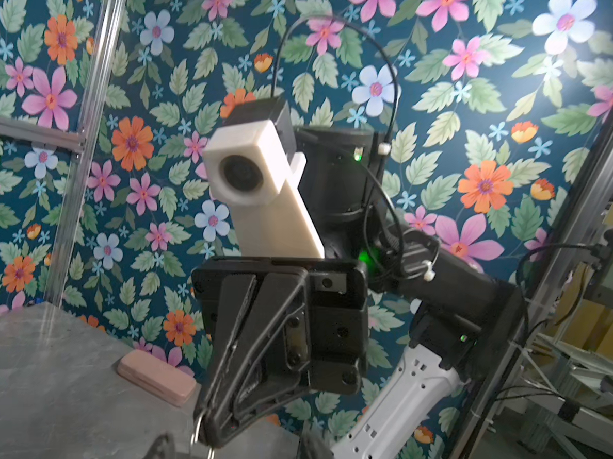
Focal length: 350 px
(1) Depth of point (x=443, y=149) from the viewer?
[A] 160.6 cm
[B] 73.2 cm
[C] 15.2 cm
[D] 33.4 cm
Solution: B
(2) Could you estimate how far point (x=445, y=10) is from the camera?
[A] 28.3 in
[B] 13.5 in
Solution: A
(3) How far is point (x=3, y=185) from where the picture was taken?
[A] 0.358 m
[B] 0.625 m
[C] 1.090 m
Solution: B
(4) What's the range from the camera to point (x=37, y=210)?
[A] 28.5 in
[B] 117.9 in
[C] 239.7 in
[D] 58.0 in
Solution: A
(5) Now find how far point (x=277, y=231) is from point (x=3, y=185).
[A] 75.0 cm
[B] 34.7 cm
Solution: A
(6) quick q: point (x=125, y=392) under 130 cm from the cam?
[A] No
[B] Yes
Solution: B
